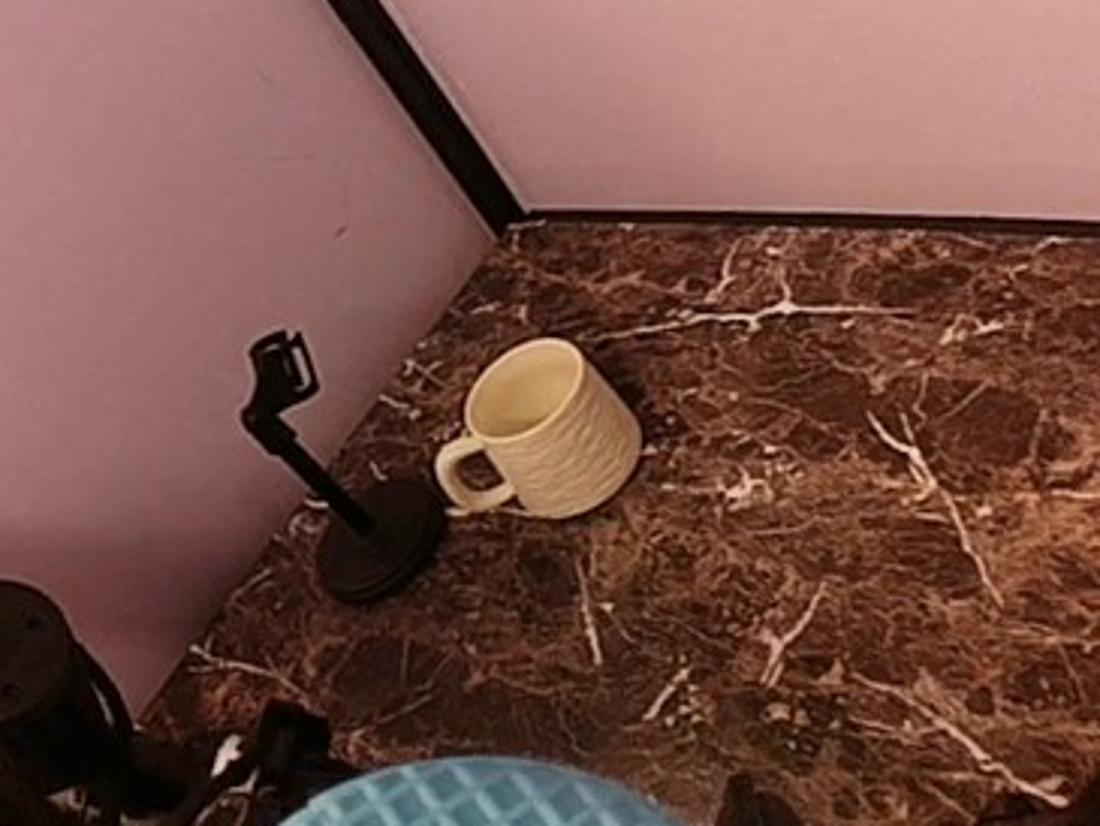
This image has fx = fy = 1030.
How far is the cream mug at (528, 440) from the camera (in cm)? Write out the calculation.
Actual size ≈ 11.9 cm
Opposite edges: (477, 380), (589, 511)
Size in the image = √((589 − 477)² + (511 − 380)²) = 172 px
Distance = focal length × actual size / size in the image = 1030 × 11.9 / 172 = 71.3 cm
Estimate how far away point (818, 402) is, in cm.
65.6
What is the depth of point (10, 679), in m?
0.29
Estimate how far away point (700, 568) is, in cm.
61.3
